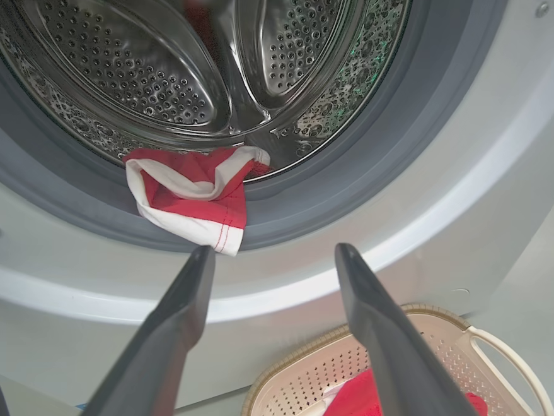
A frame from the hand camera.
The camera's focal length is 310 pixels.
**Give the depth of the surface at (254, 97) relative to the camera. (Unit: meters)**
0.475 m

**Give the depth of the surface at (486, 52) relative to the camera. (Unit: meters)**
0.184 m

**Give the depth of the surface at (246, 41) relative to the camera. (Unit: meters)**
0.423 m

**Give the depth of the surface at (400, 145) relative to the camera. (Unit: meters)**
0.221 m

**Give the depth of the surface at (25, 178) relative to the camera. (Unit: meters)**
0.163 m

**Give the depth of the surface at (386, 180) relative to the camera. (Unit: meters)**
0.239 m

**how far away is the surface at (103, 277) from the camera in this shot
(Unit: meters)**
0.231 m

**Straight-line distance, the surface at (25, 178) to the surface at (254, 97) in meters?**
0.364 m

